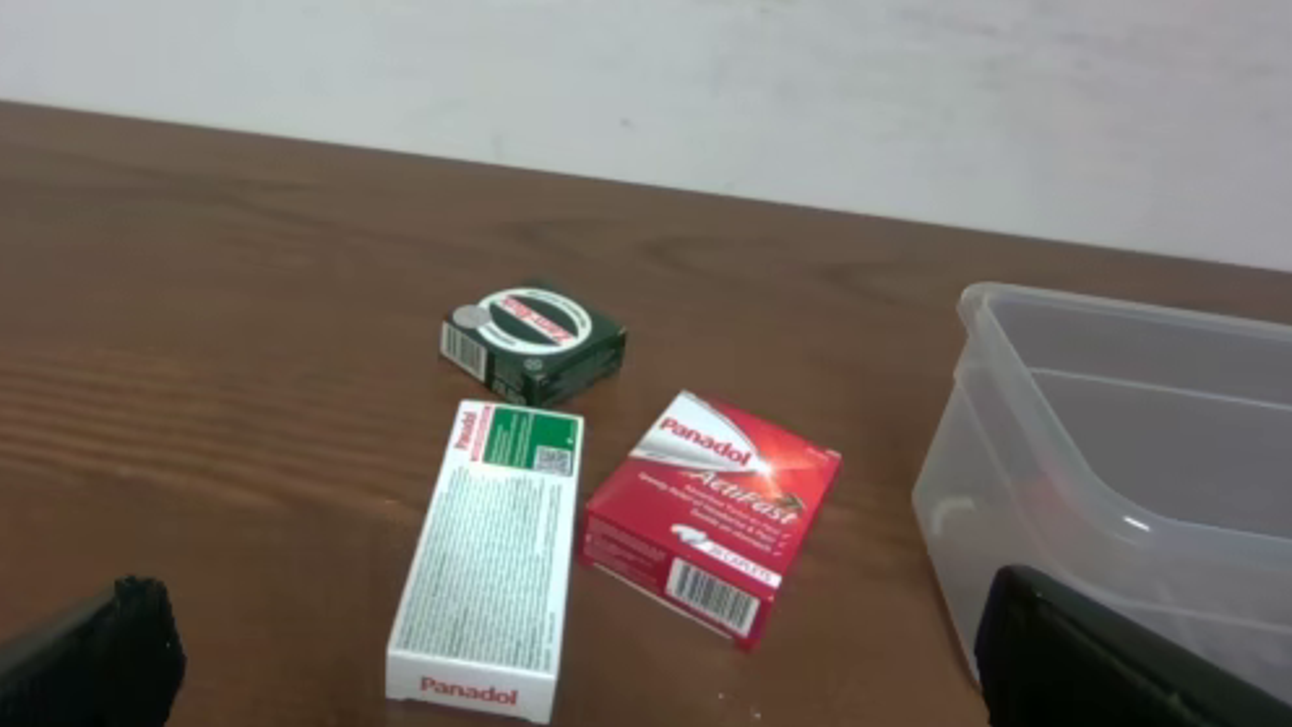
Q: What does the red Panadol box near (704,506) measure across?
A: roughly 2.7 in
